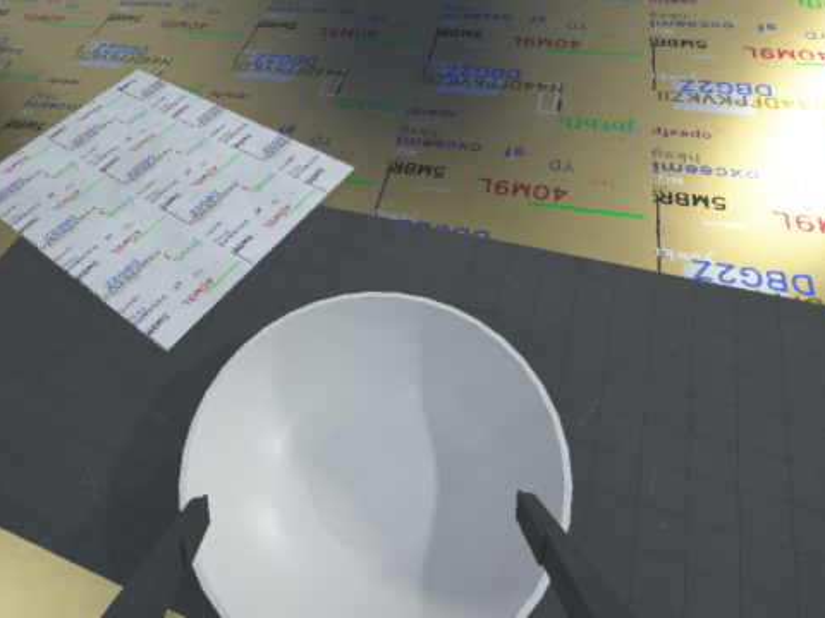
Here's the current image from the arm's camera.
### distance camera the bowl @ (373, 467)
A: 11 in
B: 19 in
A

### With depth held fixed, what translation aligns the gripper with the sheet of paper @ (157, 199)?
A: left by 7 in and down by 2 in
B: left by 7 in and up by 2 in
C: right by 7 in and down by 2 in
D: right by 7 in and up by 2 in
B

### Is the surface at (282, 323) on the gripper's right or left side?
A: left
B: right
A

